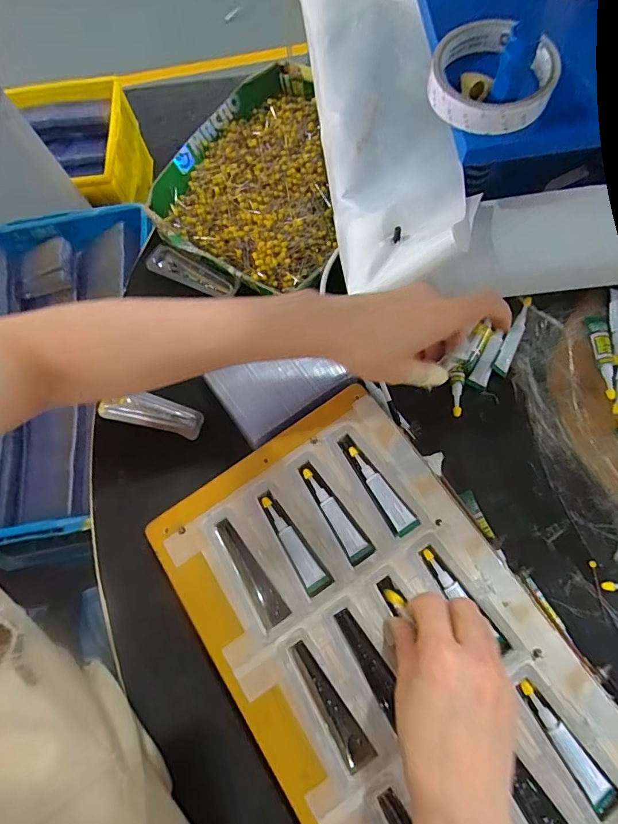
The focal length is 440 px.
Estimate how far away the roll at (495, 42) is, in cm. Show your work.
Endpoints: (428, 75), (560, 75)
Real size ~ 9.9 cm
Apparent size = 560 - 428 = 132 px
Depth = focal length * real size / apparent size = 440 * 9.9 / 132 = 33.0 cm
